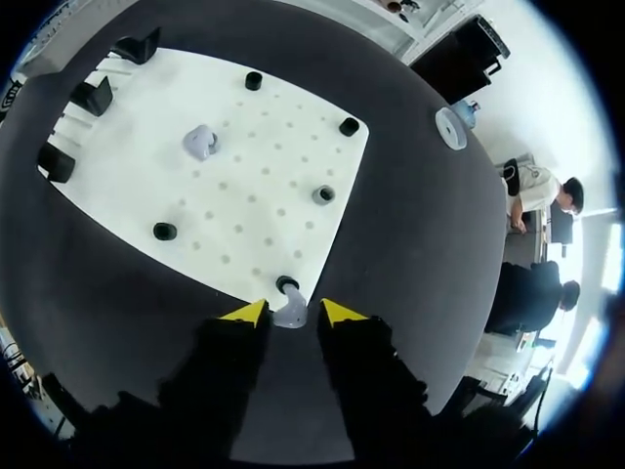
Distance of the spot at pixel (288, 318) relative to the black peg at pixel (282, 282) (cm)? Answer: 2.8 centimeters.
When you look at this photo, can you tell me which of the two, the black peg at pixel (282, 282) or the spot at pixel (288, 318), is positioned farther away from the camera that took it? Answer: The black peg.
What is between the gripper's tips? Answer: A small, pale grey curved piece is between the gripper's tips.
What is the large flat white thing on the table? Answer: A board with small holes
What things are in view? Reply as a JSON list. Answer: ["white board", "black pegs", "small pale grey pieces", "dark table", "white ring-shaped object", "gripper", "people"]
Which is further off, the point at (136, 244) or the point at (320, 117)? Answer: The point at (320, 117).
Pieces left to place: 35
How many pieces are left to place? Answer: 35 pieces
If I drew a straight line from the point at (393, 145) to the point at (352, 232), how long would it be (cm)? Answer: 9.7 centimeters.
